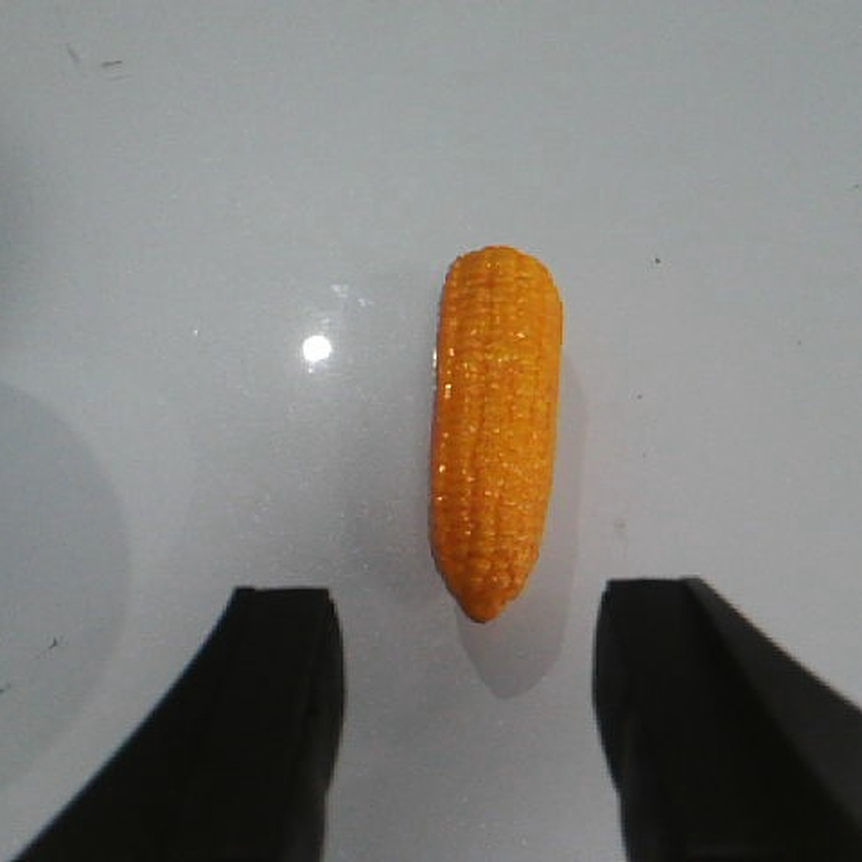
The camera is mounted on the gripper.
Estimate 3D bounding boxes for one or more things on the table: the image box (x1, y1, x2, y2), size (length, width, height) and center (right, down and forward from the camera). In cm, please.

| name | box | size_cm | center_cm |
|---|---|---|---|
| orange toy corn | [431, 246, 562, 621] | [12.9, 4.3, 4.3] | [2.2, 0.1, 31.0] |

